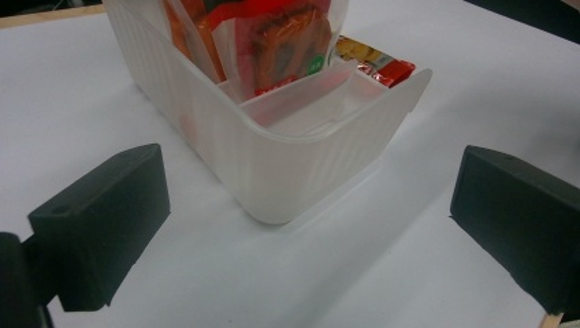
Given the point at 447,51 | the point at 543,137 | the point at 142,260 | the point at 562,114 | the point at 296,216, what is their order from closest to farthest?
1. the point at 142,260
2. the point at 296,216
3. the point at 543,137
4. the point at 562,114
5. the point at 447,51

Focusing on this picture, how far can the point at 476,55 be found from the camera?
418 mm

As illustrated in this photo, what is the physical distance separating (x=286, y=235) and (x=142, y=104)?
17.9 cm

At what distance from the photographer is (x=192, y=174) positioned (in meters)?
0.22

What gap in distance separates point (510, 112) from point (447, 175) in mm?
154

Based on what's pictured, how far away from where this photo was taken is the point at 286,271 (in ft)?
0.59

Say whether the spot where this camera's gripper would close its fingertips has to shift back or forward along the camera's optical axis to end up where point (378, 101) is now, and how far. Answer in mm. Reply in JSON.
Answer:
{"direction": "forward", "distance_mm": 40}

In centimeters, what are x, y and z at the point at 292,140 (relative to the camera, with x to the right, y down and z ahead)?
(0.1, -1.0, 12.3)

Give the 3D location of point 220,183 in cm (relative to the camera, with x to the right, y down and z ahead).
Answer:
(-5.1, 1.4, 21.8)

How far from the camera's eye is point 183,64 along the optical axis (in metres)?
0.15

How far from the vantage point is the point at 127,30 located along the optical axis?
21.0 centimetres

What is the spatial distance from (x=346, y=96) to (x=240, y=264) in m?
0.16

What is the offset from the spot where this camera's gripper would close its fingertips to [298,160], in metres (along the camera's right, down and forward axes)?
(-0.001, 0.003, 0.027)

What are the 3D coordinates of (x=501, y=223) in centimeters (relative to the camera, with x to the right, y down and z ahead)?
(4.9, 1.4, 6.9)

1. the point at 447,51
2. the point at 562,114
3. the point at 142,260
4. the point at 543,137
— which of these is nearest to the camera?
the point at 142,260

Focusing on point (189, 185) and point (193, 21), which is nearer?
point (193, 21)

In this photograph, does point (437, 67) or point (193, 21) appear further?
point (437, 67)

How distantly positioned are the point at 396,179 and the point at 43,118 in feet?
0.96

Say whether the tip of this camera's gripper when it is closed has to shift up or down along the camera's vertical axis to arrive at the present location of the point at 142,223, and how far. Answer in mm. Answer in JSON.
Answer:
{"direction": "down", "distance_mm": 20}

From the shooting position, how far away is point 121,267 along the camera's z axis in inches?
2.74

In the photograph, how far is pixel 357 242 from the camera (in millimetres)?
198

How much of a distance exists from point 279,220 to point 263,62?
0.10 m

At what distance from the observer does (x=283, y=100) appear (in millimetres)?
204

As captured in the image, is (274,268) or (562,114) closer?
(274,268)

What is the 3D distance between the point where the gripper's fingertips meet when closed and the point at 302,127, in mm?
143

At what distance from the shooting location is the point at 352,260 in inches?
7.46
